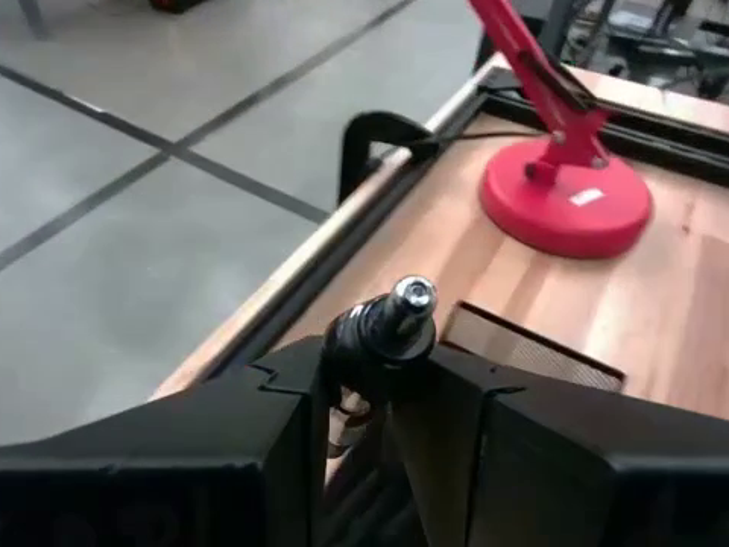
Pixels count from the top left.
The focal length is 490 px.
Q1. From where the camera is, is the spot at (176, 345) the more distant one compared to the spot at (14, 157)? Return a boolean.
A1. False

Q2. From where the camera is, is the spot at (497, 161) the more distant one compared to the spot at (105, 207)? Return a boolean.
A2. False

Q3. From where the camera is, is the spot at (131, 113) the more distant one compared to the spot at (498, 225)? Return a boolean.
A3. True

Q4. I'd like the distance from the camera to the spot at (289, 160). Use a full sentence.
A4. Looking through the camera, the spot at (289, 160) is about 2.03 m away.

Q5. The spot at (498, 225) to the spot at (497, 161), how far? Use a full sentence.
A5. The distance from the spot at (498, 225) to the spot at (497, 161) is 0.07 m.

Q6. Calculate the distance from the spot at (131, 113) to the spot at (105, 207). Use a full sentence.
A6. The vector from the spot at (131, 113) to the spot at (105, 207) has a length of 0.68 m.

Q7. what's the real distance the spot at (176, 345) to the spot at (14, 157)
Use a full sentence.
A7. The estimated distance from the spot at (14, 157) to the spot at (176, 345) is 1.29 m.

